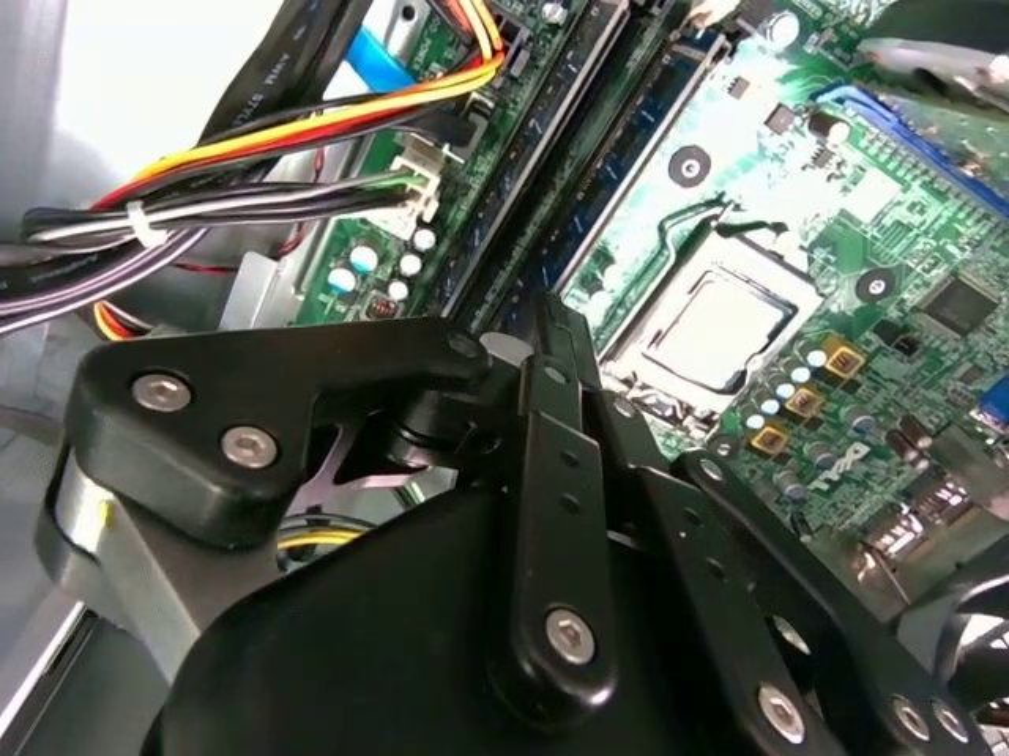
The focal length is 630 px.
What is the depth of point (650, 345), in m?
0.199
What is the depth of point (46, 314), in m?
0.128
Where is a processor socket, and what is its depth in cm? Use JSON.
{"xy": [730, 303], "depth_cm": 19.1}
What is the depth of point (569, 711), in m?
0.060
